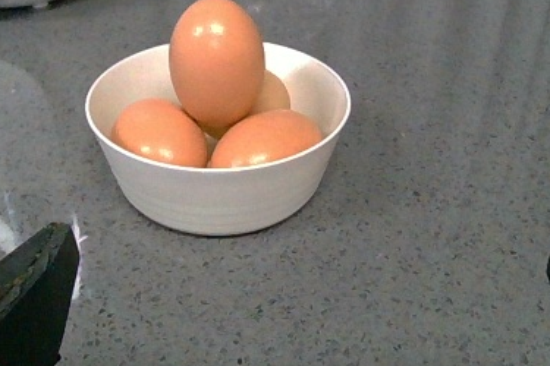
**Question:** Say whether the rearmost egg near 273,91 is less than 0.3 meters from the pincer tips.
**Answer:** yes

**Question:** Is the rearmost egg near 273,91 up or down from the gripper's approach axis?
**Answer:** down

